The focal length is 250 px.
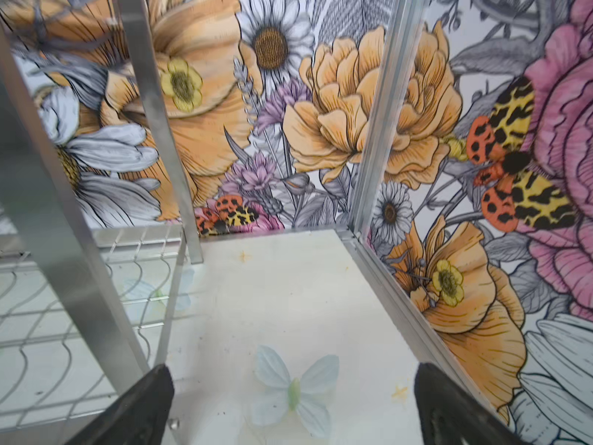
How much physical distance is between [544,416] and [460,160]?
29.3 centimetres

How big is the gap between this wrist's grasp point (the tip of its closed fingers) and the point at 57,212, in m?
0.106

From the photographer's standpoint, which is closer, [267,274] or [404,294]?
[267,274]

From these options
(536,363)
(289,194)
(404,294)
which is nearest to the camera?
(536,363)

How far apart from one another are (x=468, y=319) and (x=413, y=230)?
15.3 centimetres

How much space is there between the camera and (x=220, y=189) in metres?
0.482

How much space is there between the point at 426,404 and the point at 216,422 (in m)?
0.247

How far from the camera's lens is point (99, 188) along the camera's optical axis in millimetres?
423

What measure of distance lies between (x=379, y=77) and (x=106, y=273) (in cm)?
48.7

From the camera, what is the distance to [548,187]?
257 millimetres

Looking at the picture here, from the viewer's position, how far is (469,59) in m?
0.331

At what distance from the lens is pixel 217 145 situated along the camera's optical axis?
442mm

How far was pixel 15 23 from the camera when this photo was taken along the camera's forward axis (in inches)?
12.23

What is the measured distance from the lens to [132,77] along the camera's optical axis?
365 millimetres

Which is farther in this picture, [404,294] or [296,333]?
[404,294]

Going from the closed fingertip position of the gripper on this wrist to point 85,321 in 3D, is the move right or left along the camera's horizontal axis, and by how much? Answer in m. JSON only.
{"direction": "left", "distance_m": 0.104}

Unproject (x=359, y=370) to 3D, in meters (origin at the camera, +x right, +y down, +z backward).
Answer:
(0.078, 0.171, -0.300)

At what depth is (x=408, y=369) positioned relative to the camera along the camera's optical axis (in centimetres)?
30.5

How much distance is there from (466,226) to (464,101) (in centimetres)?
15.6

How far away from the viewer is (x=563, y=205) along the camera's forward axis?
246 mm

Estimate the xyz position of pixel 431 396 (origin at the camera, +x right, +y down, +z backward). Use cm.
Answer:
(4.4, 5.3, -7.8)

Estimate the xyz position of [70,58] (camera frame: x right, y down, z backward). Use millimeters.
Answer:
(-301, -203, -338)

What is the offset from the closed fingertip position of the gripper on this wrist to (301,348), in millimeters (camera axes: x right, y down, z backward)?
(8, 99, -226)

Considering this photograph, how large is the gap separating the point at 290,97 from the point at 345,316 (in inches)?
13.66

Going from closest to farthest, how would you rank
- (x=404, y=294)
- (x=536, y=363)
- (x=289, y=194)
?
1. (x=536, y=363)
2. (x=404, y=294)
3. (x=289, y=194)

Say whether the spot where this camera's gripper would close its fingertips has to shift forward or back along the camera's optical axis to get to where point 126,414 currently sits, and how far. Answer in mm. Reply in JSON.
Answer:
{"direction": "back", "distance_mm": 25}
